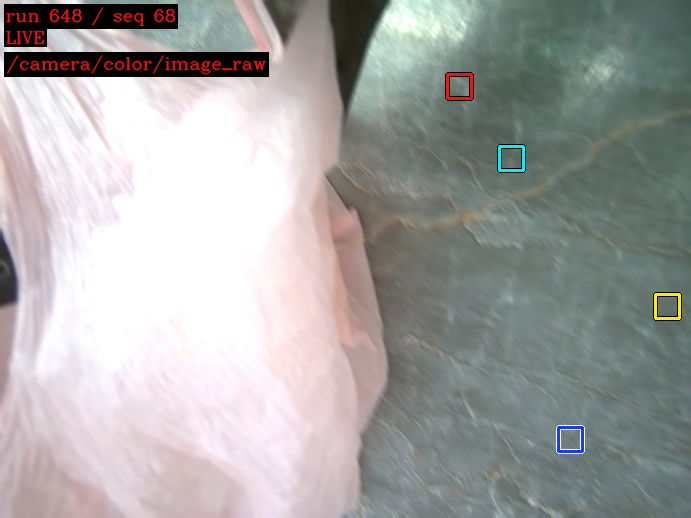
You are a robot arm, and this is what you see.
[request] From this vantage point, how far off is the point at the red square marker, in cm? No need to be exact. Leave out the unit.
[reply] 14
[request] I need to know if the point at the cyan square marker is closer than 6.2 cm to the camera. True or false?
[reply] False
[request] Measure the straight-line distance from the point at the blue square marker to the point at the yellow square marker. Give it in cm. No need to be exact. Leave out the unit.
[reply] 7
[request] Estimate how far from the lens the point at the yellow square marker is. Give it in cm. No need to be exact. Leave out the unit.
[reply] 12
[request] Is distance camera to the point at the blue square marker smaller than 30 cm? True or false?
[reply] True
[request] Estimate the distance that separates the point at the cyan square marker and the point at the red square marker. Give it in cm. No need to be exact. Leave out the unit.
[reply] 4
